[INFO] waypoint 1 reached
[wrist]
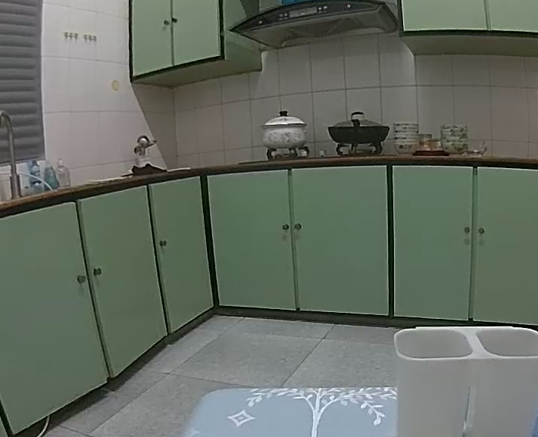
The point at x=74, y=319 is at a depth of 1.56 meters.
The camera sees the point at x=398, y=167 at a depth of 1.97 meters.
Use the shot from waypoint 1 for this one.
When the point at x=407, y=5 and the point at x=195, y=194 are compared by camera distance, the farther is the point at x=195, y=194.
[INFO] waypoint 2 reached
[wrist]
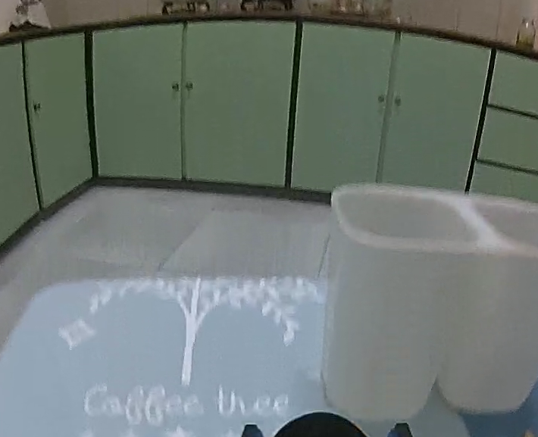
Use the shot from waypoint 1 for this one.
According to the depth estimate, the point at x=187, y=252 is 2.27 meters from the camera.
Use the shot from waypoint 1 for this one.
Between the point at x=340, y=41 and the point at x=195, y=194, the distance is 1.20 meters.
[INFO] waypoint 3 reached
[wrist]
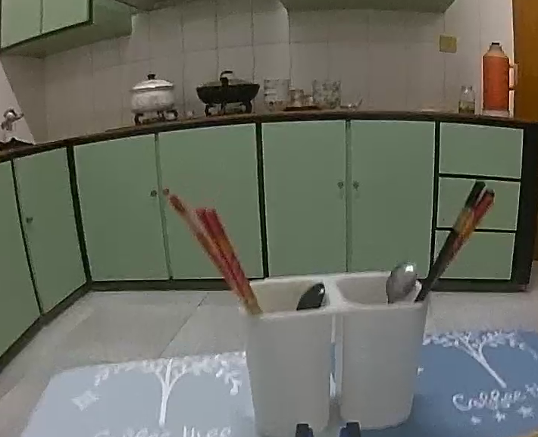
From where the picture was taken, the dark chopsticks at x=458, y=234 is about 0.32 meters away.
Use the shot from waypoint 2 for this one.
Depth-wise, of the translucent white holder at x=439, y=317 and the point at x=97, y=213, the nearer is the translucent white holder at x=439, y=317.
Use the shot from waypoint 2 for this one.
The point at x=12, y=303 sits 1.26 meters from the camera.
